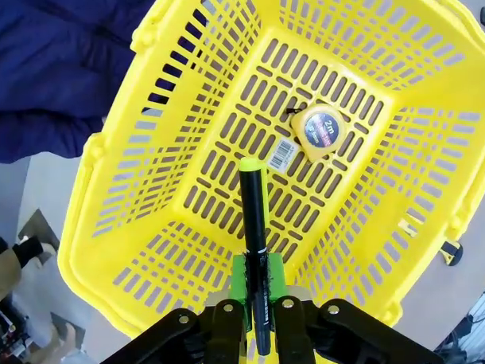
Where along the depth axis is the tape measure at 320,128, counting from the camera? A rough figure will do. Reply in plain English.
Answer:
The camera sees the tape measure at 320,128 at a depth of 32 centimetres.
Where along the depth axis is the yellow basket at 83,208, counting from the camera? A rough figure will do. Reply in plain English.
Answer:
The camera sees the yellow basket at 83,208 at a depth of 20 centimetres.
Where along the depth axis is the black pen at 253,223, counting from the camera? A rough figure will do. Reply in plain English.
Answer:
The camera sees the black pen at 253,223 at a depth of 13 centimetres.
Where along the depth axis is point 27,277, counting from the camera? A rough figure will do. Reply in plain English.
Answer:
The camera sees point 27,277 at a depth of 164 centimetres.
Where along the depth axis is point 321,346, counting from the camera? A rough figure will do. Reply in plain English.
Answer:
The camera sees point 321,346 at a depth of 10 centimetres.
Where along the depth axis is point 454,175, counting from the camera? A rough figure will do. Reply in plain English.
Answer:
The camera sees point 454,175 at a depth of 18 centimetres.
